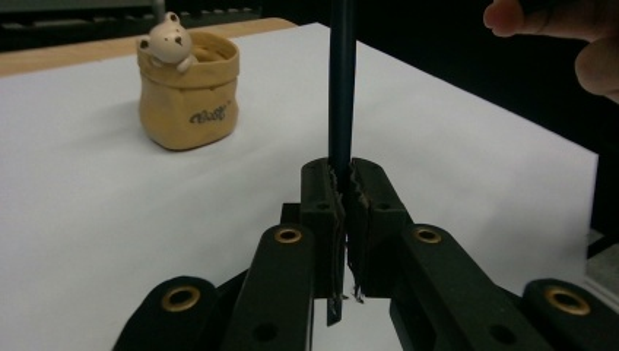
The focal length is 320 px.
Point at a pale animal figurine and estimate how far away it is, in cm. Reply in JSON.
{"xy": [167, 44], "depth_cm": 20.5}
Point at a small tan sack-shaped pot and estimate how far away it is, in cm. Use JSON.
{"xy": [187, 98], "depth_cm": 23.9}
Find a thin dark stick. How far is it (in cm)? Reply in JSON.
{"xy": [342, 56], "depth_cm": 9.6}
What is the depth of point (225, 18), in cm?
211.5
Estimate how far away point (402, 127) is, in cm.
37.5
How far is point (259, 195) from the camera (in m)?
0.249
